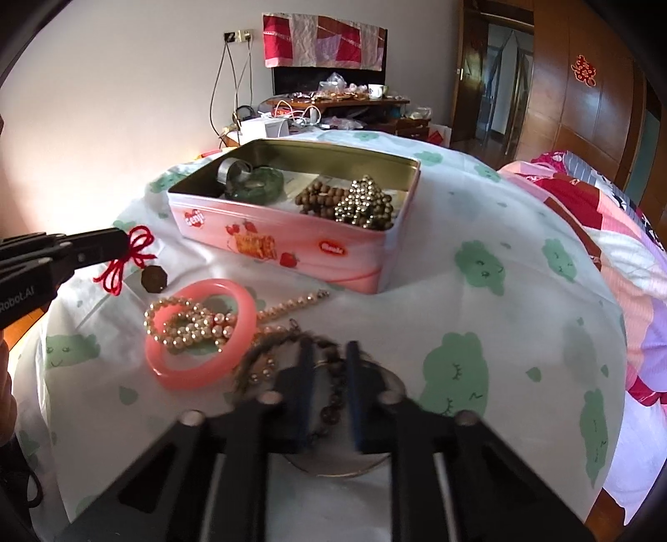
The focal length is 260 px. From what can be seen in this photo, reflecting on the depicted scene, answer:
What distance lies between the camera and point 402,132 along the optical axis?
58.57 inches

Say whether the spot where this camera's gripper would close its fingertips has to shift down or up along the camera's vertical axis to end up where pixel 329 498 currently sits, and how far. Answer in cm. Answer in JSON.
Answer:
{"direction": "down", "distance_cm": 5.5}

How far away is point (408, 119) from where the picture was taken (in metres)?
1.430

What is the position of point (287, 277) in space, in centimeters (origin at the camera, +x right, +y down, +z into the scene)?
(-2.6, -0.4, 17.2)

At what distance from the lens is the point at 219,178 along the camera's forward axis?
21.3cm

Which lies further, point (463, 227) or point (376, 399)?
point (463, 227)

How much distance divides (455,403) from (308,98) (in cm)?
150.5

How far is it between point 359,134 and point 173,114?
3.991ft

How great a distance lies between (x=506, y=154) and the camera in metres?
2.742

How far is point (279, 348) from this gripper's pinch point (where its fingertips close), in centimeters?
2.6

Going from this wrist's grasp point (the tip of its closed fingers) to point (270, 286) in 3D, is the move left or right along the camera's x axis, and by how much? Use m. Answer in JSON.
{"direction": "left", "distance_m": 0.038}

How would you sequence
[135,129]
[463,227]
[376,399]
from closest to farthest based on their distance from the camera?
[376,399] < [463,227] < [135,129]

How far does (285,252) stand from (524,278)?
0.192 metres

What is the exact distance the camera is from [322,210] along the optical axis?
210mm

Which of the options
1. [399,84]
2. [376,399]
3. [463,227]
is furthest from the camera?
[399,84]

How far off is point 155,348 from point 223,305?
2.11 inches

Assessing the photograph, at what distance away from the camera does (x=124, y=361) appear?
0.116 meters

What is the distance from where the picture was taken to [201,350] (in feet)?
0.437

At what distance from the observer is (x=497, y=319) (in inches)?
5.59

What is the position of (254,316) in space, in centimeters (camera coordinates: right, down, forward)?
(-3.9, 1.8, 13.5)

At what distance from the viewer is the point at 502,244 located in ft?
0.643

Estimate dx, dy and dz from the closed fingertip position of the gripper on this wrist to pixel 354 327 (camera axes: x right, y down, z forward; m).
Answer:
(0.016, -0.011, 0.017)

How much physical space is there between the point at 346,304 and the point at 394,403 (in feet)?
0.290

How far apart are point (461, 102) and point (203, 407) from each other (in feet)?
11.303

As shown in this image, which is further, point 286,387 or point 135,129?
point 135,129

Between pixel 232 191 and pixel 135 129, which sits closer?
pixel 232 191

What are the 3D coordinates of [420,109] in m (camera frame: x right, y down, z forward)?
(0.670, -1.245, 1.414)
